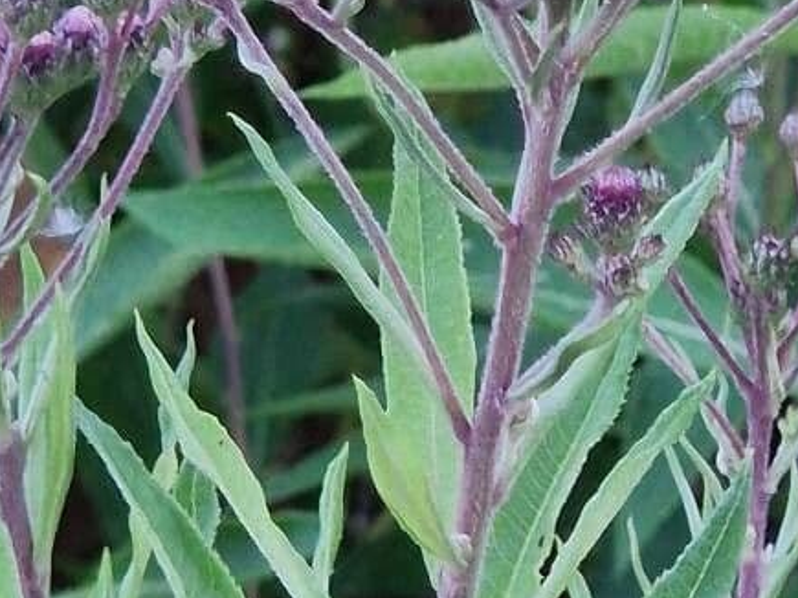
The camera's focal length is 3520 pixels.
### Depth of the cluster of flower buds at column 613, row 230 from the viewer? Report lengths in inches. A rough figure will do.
19 inches.

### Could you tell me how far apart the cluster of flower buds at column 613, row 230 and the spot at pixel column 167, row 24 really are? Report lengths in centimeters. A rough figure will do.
10 centimeters.

